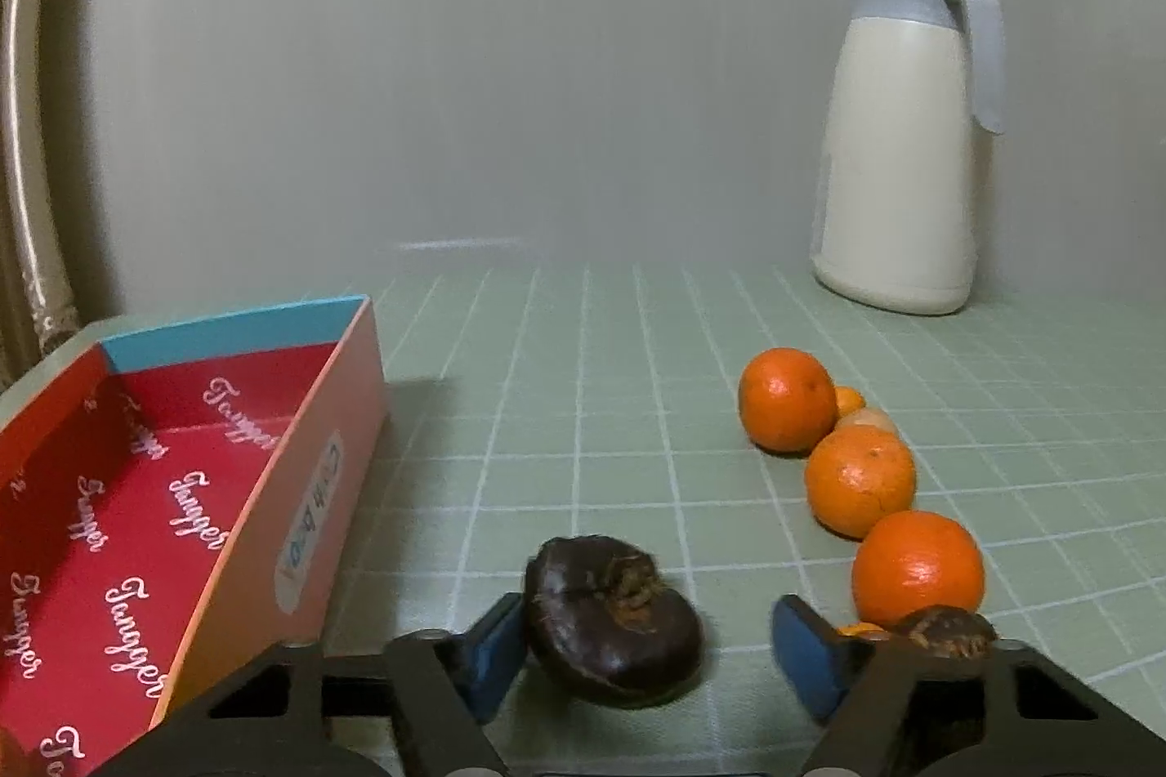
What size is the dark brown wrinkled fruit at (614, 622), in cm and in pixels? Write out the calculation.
Physical span ~ 4.5 cm
Edges: (608, 537), (620, 706)
Span in pixels = sqrt((620 - 608)**2 + (706 - 537)**2) = 169 px
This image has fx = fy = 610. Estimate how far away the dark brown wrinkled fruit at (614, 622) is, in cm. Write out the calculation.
Distance from the camera = focal length * physical span / span in pixels = 610 * 4.5 / 169 = 16.2 cm
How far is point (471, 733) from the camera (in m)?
0.071
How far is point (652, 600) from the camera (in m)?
0.159
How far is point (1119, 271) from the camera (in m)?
0.528
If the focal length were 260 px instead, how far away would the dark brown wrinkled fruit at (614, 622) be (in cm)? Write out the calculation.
Distance from the camera = focal length * physical span / span in pixels = 260 * 4.5 / 169 = 6.9 cm
